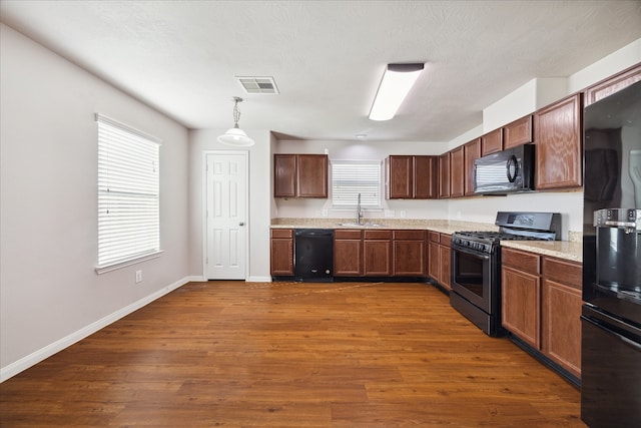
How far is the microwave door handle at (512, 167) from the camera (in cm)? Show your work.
Edges: (512, 155), (512, 182)
Actual size ≈ 26.8 cm
Size in pixels = 182 - 155 = 27 px
Focal length ≈ 260 px
Depth = focal length · actual size / size in pixels = 260 · 26.8 / 27 = 258.1 cm
